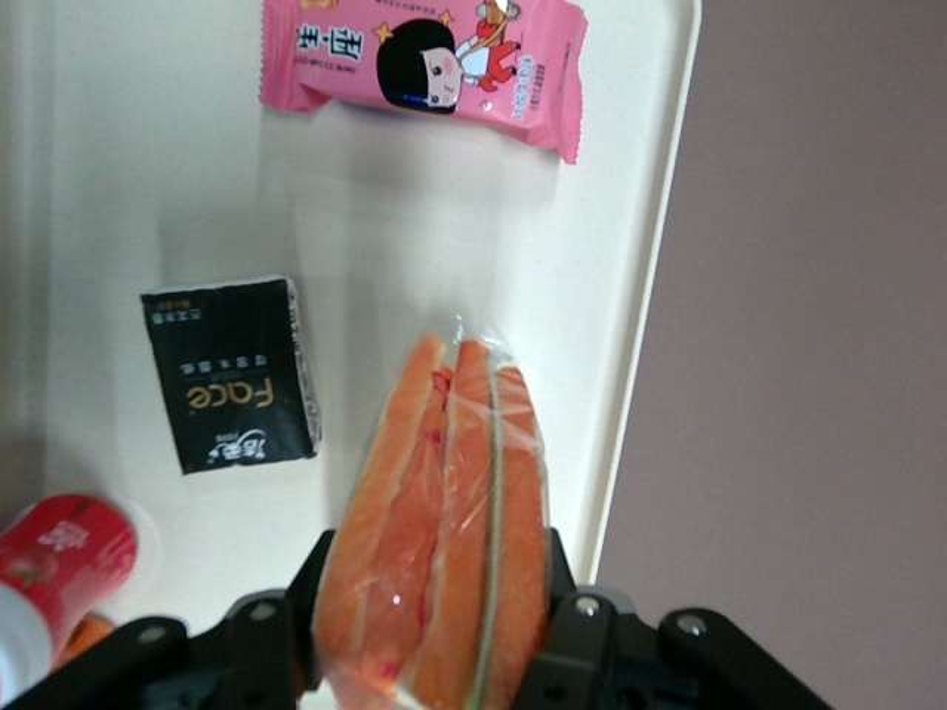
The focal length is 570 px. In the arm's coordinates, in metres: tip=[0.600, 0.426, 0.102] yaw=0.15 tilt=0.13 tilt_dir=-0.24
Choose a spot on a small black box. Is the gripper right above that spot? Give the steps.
Small black box: at (236, 374)
Going straight down, the gripper lands at: (444, 551)
Gap right in the image ≈ -0.074 m
Gap up in the image ≈ 0.037 m
Image right, in the arm's axes = (cos(yaw), sin(yaw)) = (cos(0.15), sin(0.15)) = (0.989, 0.149)
Image up, in the arm's axes = (-sin(yaw), cos(yaw)) = (-0.149, 0.989)
Move = gap right × image right + gap up × image up = -0.074 × (0.989, 0.149) + 0.037 × (-0.149, 0.989) = (-0.079, 0.026) m
Target = tip + move = (0.600, 0.426) + (-0.079, 0.026) = (0.521, 0.452) m
Length of the move = √((-0.079)² + 0.026²) = 0.083 m
Lined up (within 0.02 m)? 0.083 ≥ 0.02, so no
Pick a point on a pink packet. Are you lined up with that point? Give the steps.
Pink packet: at (422, 67)
Going straight down, the gripper lands at: (444, 551)
Gap right in the image ≈ 0.000 m
Gap up in the image ≈ 0.145 m
Image right, in the arm's axes = (cos(yaw), sin(yaw)) = (cos(0.15), sin(0.15)) = (0.989, 0.149)
Image up, in the arm's axes = (-sin(yaw), cos(yaw)) = (-0.149, 0.989)
Move = gap right × image right + gap up × image up = 0.000 × (0.989, 0.149) + 0.145 × (-0.149, 0.989) = (-0.022, 0.143) m
Target = tip + move = (0.600, 0.426) + (-0.022, 0.143) = (0.578, 0.569) m
Length of the move = √((-0.022)² + 0.143²) = 0.145 m
Lined up (within 0.02 m)? 0.145 ≥ 0.02, so no
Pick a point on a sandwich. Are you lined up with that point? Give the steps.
Sandwich: at (443, 503)
Going straight down, the gripper lands at: (444, 551)
Gap right in the image ≈ -0.001 m
Gap up in the image ≈ 0.024 m
Image right, in the arm's axes = (cos(yaw), sin(yaw)) = (cos(0.15), sin(0.15)) = (0.989, 0.149)
Image up, in the arm's axes = (-sin(yaw), cos(yaw)) = (-0.149, 0.989)
Move = gap right × image right + gap up × image up = -0.001 × (0.989, 0.149) + 0.024 × (-0.149, 0.989) = (-0.005, 0.024) m
Target = tip + move = (0.600, 0.426) + (-0.005, 0.024) = (0.595, 0.450) m
Length of the move = √((-0.005)² + 0.024²) = 0.025 m
Lined up (within 0.02 m)? 0.025 ≥ 0.02, so no
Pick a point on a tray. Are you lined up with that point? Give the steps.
Tray: at (370, 221)
Going straight down, the gripper lands at: (444, 551)
Gap right in the image ≈ -0.023 m
Gap up in the image ≈ 0.095 m
Image right, in the arm's axes = (cos(yaw), sin(yaw)) = (cos(0.15), sin(0.15)) = (0.989, 0.149)
Image up, in the arm's axes = (-sin(yaw), cos(yaw)) = (-0.149, 0.989)
Move = gap right × image right + gap up × image up = -0.023 × (0.989, 0.149) + 0.095 × (-0.149, 0.989) = (-0.037, 0.091) m
Target = tip + move = (0.600, 0.426) + (-0.037, 0.091) = (0.563, 0.517) m
Length of the move = √((-0.037)² + 0.091²) = 0.098 m
Lined up (within 0.02 m)? 0.098 ≥ 0.02, so no
